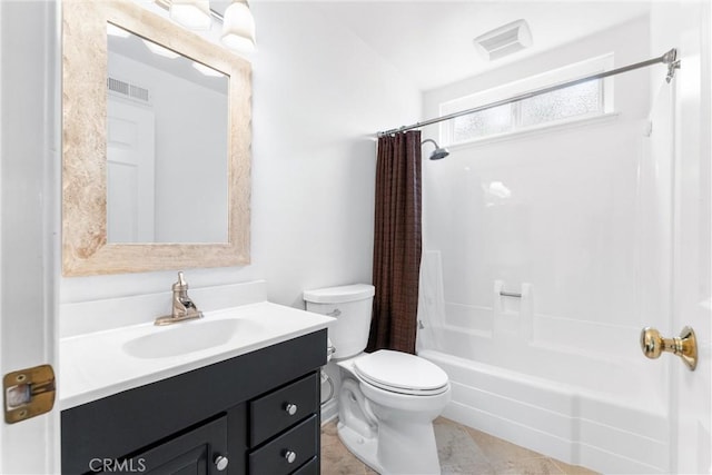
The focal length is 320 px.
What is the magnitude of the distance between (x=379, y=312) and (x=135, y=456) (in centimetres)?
153

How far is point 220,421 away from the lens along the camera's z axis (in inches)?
33.4

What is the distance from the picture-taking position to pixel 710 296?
0.50 meters

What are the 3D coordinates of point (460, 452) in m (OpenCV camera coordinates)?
(0.54, 1.11, 1.66)

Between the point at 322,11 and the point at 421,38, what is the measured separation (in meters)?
0.65

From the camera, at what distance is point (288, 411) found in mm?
1023

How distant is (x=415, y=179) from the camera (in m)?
2.08

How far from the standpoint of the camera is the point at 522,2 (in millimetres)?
1735

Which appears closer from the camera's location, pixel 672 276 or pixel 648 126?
pixel 672 276

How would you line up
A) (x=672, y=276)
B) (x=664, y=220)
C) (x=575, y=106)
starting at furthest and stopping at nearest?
(x=575, y=106), (x=664, y=220), (x=672, y=276)

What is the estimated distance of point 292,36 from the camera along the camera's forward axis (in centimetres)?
165

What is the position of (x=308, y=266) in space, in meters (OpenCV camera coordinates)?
(-0.26, 0.16, 1.74)

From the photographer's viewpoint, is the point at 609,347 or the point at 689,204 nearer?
the point at 689,204

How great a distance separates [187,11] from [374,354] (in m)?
1.68

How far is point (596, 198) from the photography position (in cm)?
205

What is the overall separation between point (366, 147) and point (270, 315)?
1349 millimetres

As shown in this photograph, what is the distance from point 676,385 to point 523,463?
3.54 feet

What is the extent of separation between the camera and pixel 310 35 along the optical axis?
5.77 ft

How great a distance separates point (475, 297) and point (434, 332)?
16.9 inches

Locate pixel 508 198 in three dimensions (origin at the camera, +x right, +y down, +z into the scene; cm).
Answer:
(113, -29, 236)

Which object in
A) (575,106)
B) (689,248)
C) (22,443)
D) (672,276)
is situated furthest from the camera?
(575,106)

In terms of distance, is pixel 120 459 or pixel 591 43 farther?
pixel 591 43

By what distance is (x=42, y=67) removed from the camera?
0.34 meters
